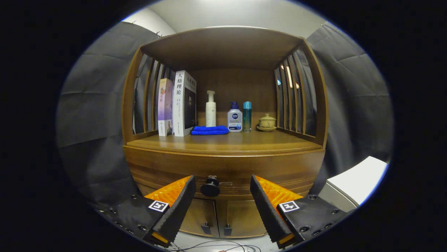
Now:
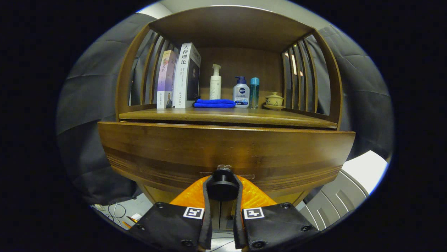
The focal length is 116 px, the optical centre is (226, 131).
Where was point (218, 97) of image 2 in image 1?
[213, 123]
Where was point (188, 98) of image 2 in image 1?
[186, 127]
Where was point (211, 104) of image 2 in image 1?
[206, 132]
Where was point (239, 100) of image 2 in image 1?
[232, 126]
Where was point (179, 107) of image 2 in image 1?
[178, 135]
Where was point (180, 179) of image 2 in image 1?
hidden
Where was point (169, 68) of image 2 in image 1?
[167, 98]
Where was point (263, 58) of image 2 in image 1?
[256, 77]
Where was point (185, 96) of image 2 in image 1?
[183, 126]
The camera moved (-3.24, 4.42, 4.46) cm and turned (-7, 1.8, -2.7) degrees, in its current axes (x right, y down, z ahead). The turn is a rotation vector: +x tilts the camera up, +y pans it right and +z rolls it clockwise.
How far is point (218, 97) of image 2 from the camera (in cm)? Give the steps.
In image 1: (213, 123)
Lens distortion: too large to triangulate
Depth by eye ≈ 41.6 cm
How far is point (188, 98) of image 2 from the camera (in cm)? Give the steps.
In image 1: (186, 127)
Lens distortion: too large to triangulate
Depth by eye ≈ 34.6 cm
